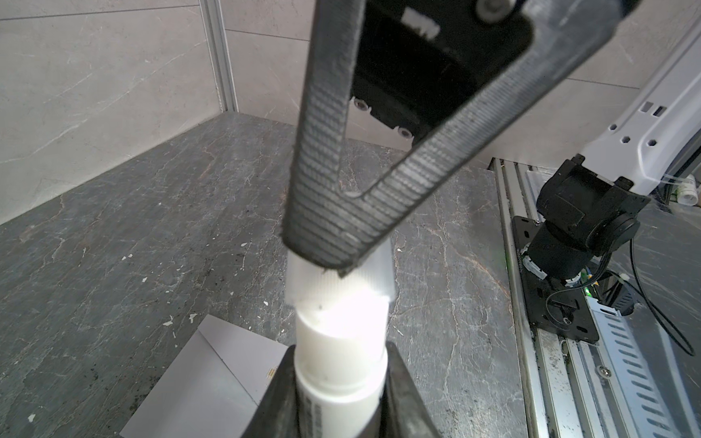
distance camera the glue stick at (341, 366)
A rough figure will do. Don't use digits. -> sixty-two millimetres
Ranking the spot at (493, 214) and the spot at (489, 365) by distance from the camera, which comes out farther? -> the spot at (493, 214)
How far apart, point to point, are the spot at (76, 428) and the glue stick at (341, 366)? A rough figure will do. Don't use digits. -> three hundred twelve millimetres
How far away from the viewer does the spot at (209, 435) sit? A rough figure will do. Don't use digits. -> two hundred thirty-two millimetres
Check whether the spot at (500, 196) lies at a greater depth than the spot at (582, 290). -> yep
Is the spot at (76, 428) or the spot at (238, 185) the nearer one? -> the spot at (76, 428)
